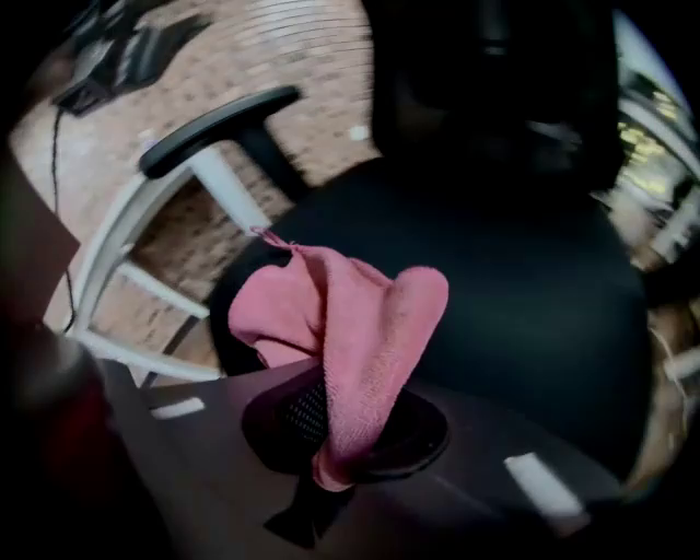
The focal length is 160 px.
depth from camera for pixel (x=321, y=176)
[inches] 38.8 inches
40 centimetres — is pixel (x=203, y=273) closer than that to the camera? No
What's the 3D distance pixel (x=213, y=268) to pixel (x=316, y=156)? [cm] 93.6 centimetres
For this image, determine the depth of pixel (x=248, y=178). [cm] 73.4 centimetres
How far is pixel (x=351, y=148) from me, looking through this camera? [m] 0.973 metres
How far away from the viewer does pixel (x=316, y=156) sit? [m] 0.886 metres
